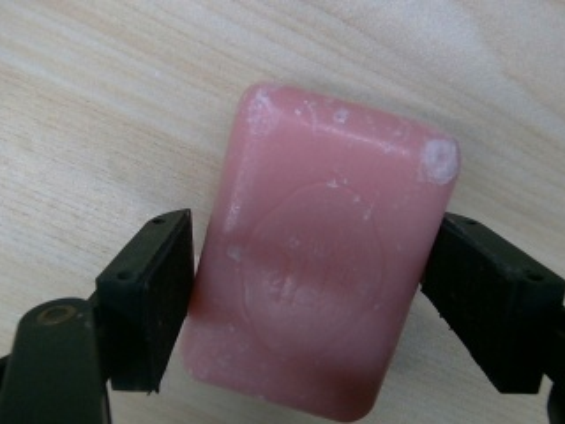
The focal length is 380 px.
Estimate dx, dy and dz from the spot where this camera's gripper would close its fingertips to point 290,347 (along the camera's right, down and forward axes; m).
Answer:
(-0.005, 0.020, -0.031)

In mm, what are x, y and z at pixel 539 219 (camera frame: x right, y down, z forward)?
(76, 2, 115)

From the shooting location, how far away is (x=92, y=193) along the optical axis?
0.117 m

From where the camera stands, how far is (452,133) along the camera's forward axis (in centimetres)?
11.1

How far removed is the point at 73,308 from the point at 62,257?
6.6 cm

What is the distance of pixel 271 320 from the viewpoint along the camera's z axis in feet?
0.265

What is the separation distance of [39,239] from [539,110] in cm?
15.5

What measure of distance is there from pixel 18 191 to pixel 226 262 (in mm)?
82

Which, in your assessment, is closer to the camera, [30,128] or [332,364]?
[332,364]

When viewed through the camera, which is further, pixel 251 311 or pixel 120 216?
pixel 120 216

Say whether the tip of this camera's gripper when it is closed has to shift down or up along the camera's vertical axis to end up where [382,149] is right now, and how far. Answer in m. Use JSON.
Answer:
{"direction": "up", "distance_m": 0.020}

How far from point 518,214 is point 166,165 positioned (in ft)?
0.347

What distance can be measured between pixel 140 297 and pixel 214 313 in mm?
21

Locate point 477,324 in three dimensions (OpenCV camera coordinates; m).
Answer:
(0.039, 0.022, 0.076)

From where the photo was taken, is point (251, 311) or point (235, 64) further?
point (235, 64)

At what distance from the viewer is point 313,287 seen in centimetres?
7.9

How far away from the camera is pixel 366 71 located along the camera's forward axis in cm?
10.8

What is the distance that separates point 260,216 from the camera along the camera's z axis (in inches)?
3.01

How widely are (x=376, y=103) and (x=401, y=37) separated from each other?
0.018 m

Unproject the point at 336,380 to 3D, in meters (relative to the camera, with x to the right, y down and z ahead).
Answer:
(0.012, 0.037, 0.083)

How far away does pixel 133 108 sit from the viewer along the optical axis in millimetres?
112

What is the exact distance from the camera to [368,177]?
0.074m

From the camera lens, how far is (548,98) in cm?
10.8

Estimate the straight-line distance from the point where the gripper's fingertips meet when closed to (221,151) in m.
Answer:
0.036

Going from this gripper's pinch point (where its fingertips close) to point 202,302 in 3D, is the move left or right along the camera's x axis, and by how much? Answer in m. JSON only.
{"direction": "left", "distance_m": 0.024}
